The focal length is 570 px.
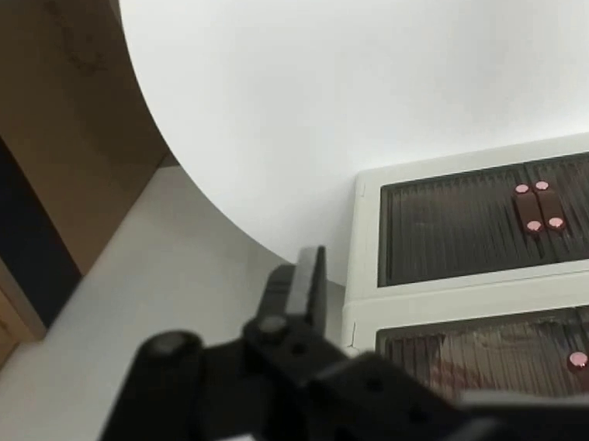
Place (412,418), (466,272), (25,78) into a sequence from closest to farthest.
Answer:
(412,418) → (466,272) → (25,78)

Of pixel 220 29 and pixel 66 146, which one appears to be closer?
pixel 220 29

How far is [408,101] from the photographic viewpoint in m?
0.74

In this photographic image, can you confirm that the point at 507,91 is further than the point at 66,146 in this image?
No

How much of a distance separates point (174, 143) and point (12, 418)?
0.54m

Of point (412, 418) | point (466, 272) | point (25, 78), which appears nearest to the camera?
point (412, 418)

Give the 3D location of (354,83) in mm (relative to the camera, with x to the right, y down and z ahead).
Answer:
(79, -180, 739)

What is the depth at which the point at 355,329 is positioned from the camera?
1.938 ft

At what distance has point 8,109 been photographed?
1.09 meters

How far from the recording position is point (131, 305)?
1154 mm

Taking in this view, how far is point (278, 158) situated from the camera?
830 millimetres

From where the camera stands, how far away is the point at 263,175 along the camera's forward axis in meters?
0.85

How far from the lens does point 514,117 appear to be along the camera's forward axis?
73.2cm

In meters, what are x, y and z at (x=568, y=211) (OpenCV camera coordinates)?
(0.323, -0.011, 0.637)

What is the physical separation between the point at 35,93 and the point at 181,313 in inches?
19.82

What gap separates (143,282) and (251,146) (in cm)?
50.7

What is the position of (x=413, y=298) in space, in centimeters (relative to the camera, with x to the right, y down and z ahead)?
(12.7, 8.3, 59.7)

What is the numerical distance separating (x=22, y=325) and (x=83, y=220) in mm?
259

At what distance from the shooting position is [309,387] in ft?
0.32

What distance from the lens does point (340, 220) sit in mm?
887

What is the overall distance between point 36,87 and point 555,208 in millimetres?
974

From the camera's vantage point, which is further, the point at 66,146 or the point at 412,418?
the point at 66,146

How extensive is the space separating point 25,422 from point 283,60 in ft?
2.34
